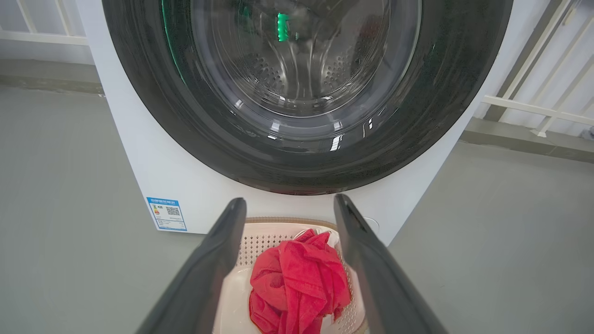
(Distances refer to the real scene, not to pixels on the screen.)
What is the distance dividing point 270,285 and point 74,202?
56.7 cm

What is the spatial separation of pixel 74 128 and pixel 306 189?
90.5 cm

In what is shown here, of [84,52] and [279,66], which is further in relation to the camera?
[84,52]

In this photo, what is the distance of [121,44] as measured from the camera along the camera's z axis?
0.258 m

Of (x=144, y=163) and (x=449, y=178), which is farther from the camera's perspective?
(x=449, y=178)

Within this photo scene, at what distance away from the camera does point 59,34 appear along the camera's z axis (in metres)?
0.939

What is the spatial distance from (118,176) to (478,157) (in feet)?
4.701

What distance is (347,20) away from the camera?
281 millimetres

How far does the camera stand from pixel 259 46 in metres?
0.305

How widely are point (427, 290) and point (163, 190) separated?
0.599 metres

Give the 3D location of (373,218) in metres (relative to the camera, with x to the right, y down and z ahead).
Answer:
(0.171, 0.125, 0.495)

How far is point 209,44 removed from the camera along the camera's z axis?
0.305 meters

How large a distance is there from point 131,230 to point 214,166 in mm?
346

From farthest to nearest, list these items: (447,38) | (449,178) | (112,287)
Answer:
(449,178)
(112,287)
(447,38)

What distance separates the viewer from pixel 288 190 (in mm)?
390

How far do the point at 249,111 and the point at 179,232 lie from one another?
1.224 ft

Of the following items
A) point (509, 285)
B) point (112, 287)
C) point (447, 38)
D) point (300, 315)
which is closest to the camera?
point (447, 38)

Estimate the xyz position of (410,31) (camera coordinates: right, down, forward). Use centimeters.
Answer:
(14.3, -16.2, 27.8)

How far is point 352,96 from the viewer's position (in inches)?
13.60

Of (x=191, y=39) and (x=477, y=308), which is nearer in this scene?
(x=191, y=39)

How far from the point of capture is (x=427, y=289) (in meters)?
0.495

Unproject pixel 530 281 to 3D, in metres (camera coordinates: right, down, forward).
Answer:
(0.598, 0.306, 0.542)

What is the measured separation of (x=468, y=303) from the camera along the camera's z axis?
481 mm
